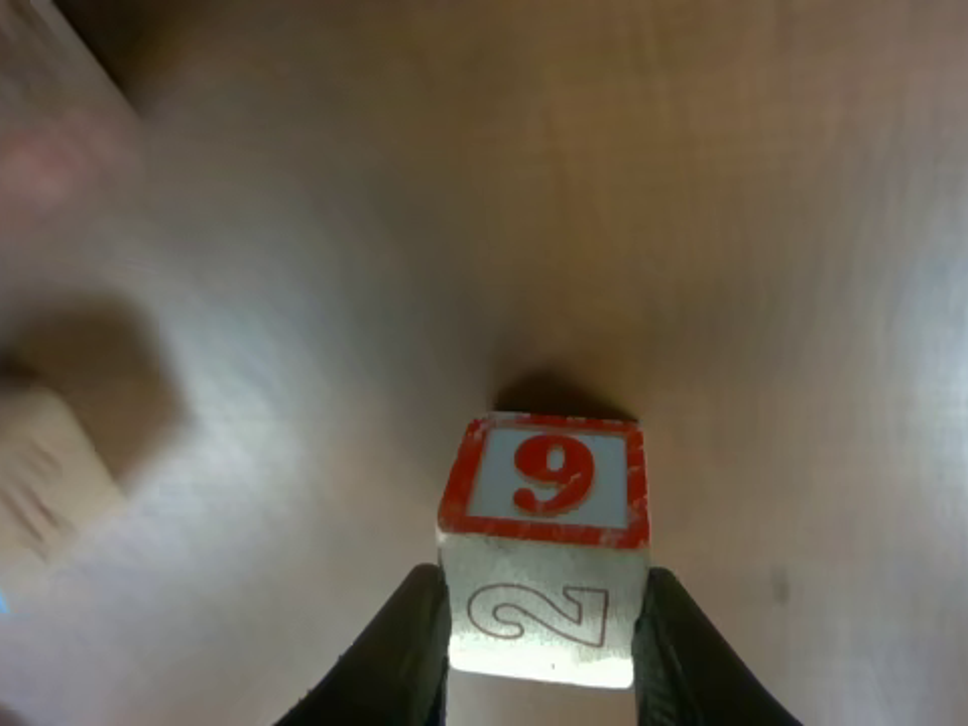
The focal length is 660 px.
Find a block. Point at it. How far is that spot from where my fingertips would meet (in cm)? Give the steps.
Where the fingertips would meet: at (539, 601), depth ≈ 9.5 cm
Block: at (543, 517), depth ≈ 9.0 cm
Ahead = object depth − fingertip depth = 9.0 − 9.5 = -0.5 cm
Right of the fingertips ≈ 0.1 cm
Down from the fingertips ≈ -1.3 cm
Straight-line distance = √(ahead² + right² + down²) = √((-0.5)² + 0.1² + (-1.3)²) = 1.4 cm
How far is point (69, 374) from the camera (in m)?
0.128
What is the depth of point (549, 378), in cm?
11.0
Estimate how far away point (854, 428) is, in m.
0.105
